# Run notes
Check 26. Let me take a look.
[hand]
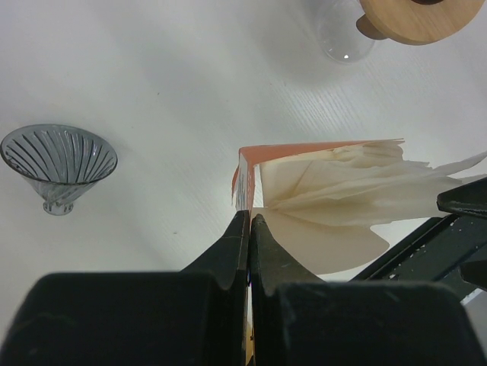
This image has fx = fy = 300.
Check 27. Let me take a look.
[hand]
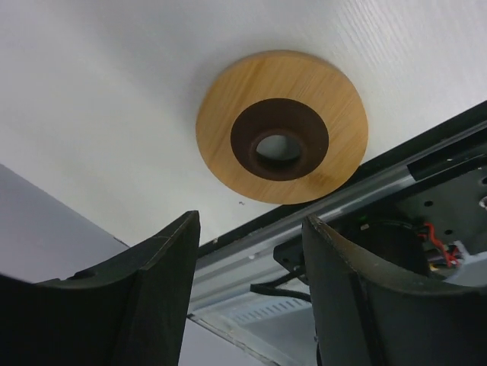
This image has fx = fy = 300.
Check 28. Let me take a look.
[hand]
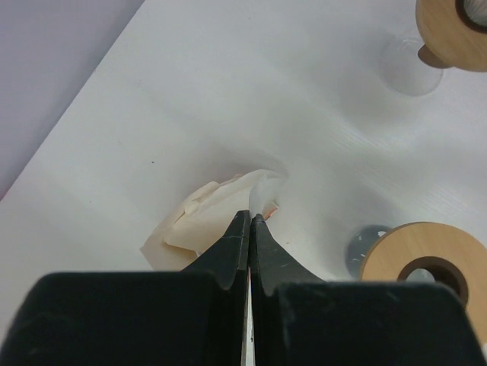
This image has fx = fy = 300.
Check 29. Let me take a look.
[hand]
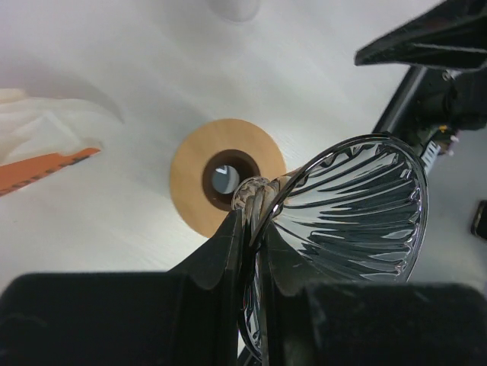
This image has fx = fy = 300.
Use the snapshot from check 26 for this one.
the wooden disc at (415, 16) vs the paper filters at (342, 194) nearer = paper filters
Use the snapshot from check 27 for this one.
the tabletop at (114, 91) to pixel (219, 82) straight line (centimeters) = 8
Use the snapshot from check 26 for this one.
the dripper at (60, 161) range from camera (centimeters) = 36
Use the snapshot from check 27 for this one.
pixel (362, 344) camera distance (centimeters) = 7
